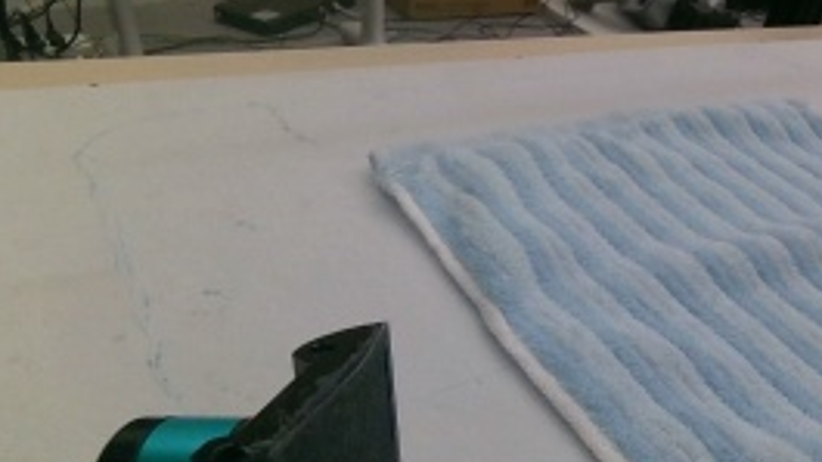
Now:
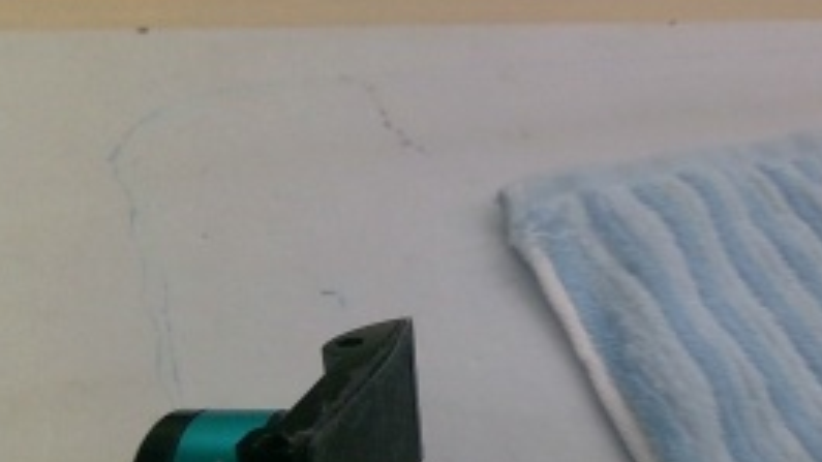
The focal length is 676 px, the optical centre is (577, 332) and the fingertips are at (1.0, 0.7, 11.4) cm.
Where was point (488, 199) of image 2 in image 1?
[363, 166]
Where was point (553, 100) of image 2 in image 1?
[415, 104]
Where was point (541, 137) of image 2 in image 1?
[404, 125]
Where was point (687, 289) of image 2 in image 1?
[512, 202]
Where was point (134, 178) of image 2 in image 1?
[92, 167]
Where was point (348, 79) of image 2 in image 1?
[255, 104]
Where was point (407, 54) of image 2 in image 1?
[301, 88]
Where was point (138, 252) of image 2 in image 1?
[97, 208]
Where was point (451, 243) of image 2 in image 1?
[335, 193]
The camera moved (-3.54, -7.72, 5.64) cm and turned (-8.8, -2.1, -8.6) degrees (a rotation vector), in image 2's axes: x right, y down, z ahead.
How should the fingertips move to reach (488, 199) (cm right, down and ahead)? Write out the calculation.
In image 1: (363, 166)
Lens distortion: small
Without the rotation = (363, 166) rotated by (8.8, 2.1, 8.6) degrees = (415, 23)
Disparity in y = 23 - 199 = -176 px
Pixels from centre = 23 - 332 = -309 px
Depth = (focal length * move down - pixels from centre * move ahead) / disparity = (676 * (-7.72) - (-309) * 5.64) / (-176) = (-5218.72 - (-1742.76)) / (-176) = -3475.96 / (-176) = 19.7 cm
Right of the camera = (x - centre x) * depth / focal length = (488 - 577) * 19.7 / 676 = -2.6 cm
Down from the camera = (y - centre y) * depth / focal length = (199 - 332) * 19.7 / 676 = -3.9 cm
From the fingertips = (right, down, depth) - fingertips = (-2.6, -3.9, 19.7) - (1.0, 0.7, 11.4) = (-3.6, -4.6, 8.3) cm
Between the fingers? no
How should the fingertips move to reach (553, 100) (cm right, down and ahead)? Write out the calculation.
In image 1: (415, 104)
Lens distortion: small
Without the rotation = (415, 104) rotated by (8.8, 2.1, 8.6) degrees = (477, -38)
Disparity in y = -38 - 100 = -138 px
Pixels from centre = -38 - 332 = -370 px
Depth = (focal length * move down - pixels from centre * move ahead) / disparity = (676 * (-7.72) - (-370) * 5.64) / (-138) = (-5218.72 - (-2086.8)) / (-138) = -3131.92 / (-138) = 22.7 cm
Right of the camera = (x - centre x) * depth / focal length = (553 - 577) * 22.7 / 676 = -0.8 cm
Down from the camera = (y - centre y) * depth / focal length = (100 - 332) * 22.7 / 676 = -7.8 cm
From the fingertips = (right, down, depth) - fingertips = (-0.8, -7.8, 22.7) - (1.0, 0.7, 11.4) = (-1.8, -8.5, 11.3) cm
Between the fingers? no
